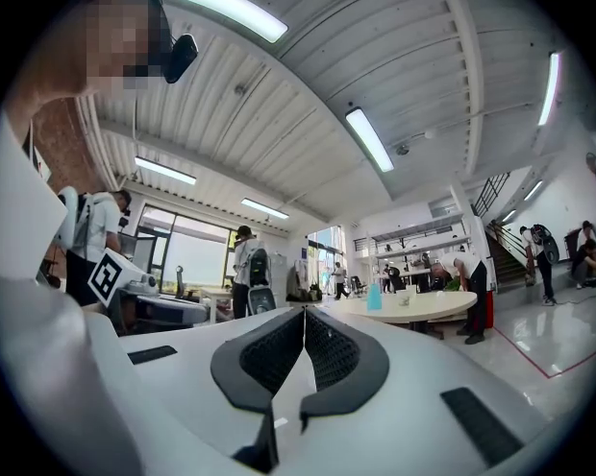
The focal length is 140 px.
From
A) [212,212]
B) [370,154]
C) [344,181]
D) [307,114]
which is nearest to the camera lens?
[307,114]

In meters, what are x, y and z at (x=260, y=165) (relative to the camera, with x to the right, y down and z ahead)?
(-0.671, -1.303, 2.412)

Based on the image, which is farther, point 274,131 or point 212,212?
point 212,212

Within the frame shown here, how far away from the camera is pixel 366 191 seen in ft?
9.948

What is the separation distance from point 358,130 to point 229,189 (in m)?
2.828

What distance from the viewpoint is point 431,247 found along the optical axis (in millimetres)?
2037

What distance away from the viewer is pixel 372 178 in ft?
8.502

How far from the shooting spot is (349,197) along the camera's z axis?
3.304 metres

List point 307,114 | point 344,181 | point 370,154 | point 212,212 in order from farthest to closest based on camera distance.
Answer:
point 212,212 > point 344,181 > point 370,154 > point 307,114

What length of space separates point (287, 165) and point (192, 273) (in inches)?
145.11

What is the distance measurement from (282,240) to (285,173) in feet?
10.463

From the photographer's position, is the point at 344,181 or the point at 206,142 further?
the point at 344,181

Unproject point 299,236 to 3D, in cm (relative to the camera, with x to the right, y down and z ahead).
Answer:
(5.3, -5.2, 521.7)

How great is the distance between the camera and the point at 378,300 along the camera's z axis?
680mm

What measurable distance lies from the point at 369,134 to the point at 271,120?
126.3 cm

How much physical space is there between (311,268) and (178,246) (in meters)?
4.535

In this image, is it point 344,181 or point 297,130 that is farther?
point 344,181

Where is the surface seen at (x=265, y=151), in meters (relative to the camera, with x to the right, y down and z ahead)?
(-0.525, -1.397, 2.103)

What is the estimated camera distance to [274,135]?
183.1 centimetres

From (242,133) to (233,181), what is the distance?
98.2cm

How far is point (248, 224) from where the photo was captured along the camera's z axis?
4.553 metres

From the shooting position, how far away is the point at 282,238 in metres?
5.510

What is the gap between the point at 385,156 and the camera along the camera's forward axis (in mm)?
1671
